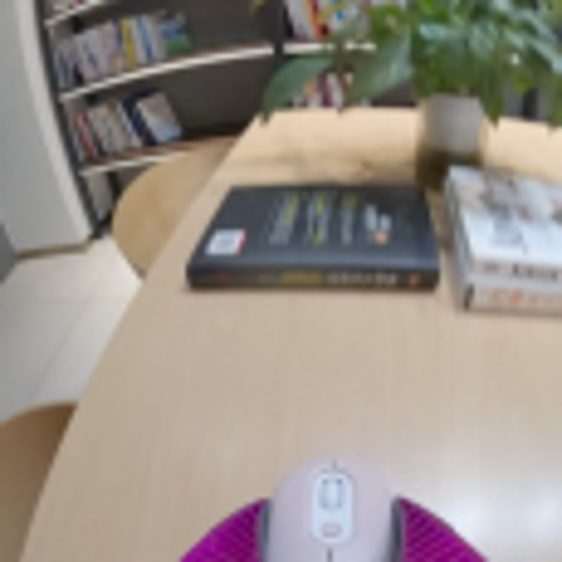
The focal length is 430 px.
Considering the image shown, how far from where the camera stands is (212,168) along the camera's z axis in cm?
87.1

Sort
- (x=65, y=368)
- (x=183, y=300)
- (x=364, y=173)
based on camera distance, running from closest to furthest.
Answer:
1. (x=183, y=300)
2. (x=364, y=173)
3. (x=65, y=368)

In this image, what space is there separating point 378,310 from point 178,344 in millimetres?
185

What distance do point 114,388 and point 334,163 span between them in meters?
0.477

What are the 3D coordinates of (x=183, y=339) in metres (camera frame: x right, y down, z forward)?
(-0.090, 0.052, 0.384)

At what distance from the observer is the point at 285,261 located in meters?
0.407

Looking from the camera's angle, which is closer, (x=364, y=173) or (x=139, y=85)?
(x=364, y=173)

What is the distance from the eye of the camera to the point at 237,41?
5.903ft

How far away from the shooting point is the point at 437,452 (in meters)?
0.262

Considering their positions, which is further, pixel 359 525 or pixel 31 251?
pixel 31 251

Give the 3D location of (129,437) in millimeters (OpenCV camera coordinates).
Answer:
(-122, 118, 305)

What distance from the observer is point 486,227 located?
1.253ft

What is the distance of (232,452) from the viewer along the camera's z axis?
28.6 centimetres

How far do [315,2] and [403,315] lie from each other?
1.611 m

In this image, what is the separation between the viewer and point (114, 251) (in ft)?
7.104

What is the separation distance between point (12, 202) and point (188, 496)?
2.419 meters

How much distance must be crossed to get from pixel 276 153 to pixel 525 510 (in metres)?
0.650

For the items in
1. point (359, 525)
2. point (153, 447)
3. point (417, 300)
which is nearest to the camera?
point (359, 525)

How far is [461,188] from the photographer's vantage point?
17.63 inches

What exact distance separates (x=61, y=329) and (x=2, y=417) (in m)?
0.486

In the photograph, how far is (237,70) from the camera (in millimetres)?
1897

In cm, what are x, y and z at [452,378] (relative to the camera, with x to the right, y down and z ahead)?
(13.4, 7.4, 31.0)

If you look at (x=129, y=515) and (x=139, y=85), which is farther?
(x=139, y=85)
